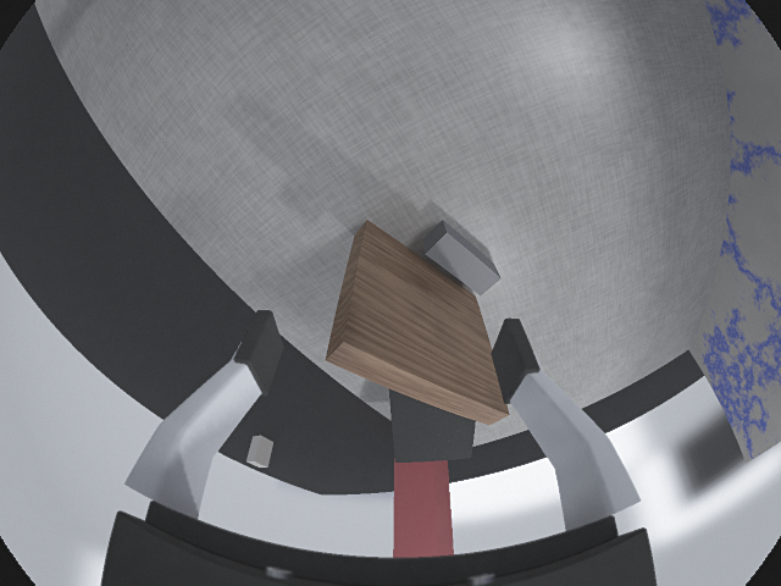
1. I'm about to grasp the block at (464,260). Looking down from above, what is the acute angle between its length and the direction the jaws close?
36 degrees
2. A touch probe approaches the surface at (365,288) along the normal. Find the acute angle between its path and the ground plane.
0 degrees
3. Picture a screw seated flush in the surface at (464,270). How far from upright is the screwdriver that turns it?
0 degrees
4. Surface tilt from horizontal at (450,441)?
27 degrees
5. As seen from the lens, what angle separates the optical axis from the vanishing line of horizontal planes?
51 degrees
